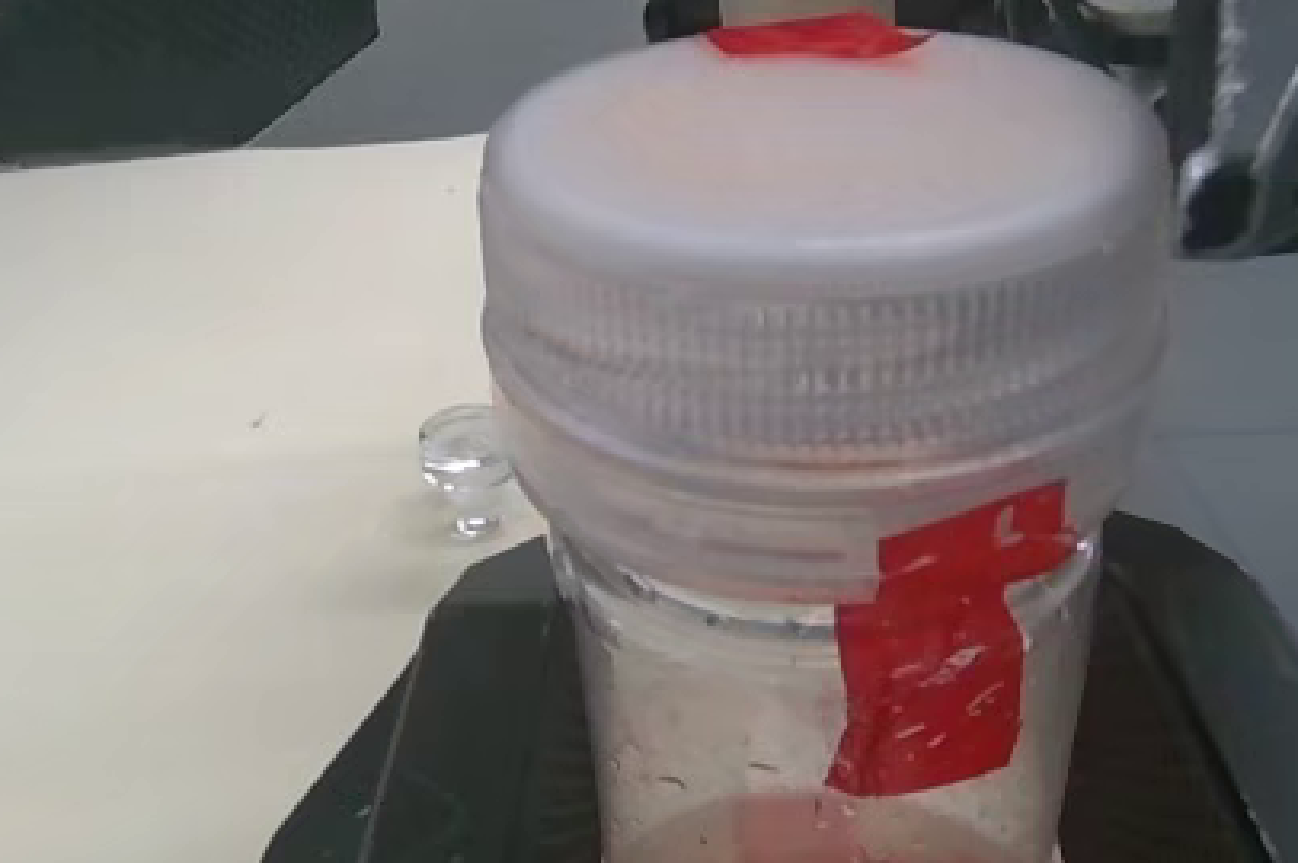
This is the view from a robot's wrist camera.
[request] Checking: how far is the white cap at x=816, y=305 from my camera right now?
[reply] 5.5 centimeters
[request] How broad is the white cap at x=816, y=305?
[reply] 3.4 centimeters
